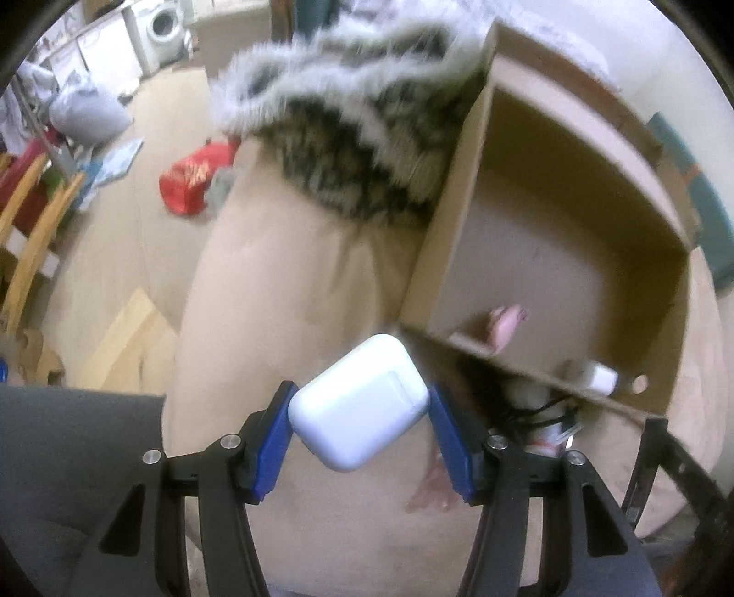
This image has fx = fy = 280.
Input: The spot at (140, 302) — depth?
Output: 53.0 cm
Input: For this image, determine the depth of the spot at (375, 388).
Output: 9.9 cm
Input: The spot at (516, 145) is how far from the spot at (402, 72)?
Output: 12.4 cm
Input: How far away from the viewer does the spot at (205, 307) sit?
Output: 21.9 cm
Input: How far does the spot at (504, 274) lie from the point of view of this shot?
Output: 24.4 cm
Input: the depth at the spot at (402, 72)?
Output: 19.0 cm
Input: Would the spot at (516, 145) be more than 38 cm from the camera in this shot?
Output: no
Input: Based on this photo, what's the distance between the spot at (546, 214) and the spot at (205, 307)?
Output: 35.2 cm
